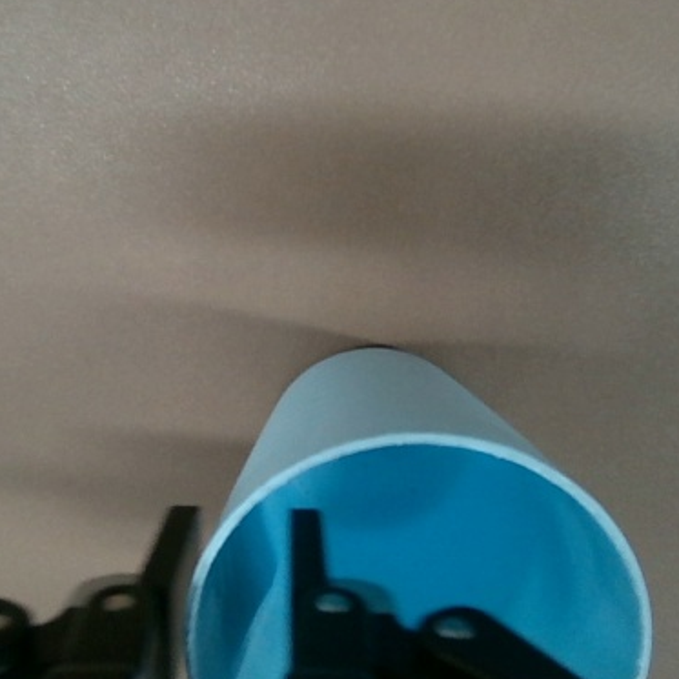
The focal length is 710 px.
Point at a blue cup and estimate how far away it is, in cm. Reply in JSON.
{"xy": [445, 508], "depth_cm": 19.0}
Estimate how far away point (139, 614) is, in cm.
11.4
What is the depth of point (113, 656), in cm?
9.9
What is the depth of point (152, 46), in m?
0.175
